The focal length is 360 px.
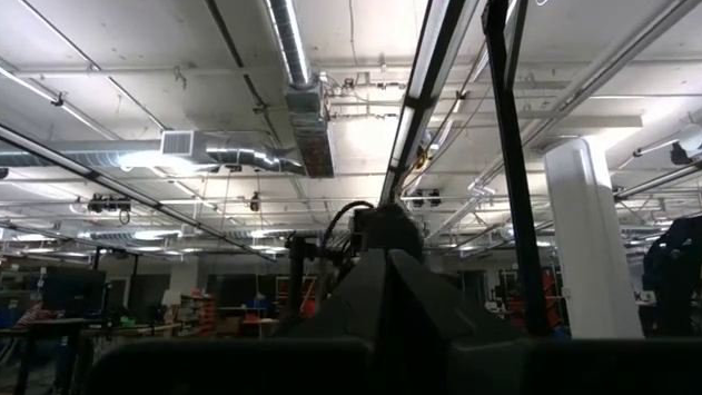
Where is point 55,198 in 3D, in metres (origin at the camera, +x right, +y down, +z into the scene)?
(-3.999, 0.015, 4.841)

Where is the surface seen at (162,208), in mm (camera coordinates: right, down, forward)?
(-2521, 150, 4821)

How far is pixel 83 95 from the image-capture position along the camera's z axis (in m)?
2.978

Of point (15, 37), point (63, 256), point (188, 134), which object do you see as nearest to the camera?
point (15, 37)

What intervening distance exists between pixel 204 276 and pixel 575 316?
178.57 inches

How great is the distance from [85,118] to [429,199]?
4010 millimetres

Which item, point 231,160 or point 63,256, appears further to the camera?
point 63,256

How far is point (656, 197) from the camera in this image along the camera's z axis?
15.953 feet

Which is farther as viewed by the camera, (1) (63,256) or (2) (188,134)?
(1) (63,256)

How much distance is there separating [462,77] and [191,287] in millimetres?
4380

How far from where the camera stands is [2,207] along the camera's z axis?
498.9 cm

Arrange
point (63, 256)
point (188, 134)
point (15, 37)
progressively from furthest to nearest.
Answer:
point (63, 256), point (188, 134), point (15, 37)

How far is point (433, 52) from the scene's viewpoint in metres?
1.816

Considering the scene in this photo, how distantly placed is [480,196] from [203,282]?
4.005 m

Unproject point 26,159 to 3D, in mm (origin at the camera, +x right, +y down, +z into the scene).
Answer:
(-2991, -348, 3306)

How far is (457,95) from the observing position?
2.956 meters

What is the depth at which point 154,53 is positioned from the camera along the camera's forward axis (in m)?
2.593

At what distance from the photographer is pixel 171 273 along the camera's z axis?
5138 mm

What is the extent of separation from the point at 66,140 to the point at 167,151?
1189mm

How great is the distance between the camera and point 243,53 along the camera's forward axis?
2.624 m

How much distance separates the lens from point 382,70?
2733mm

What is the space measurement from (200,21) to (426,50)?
150.1 centimetres

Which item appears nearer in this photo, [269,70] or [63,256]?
[269,70]
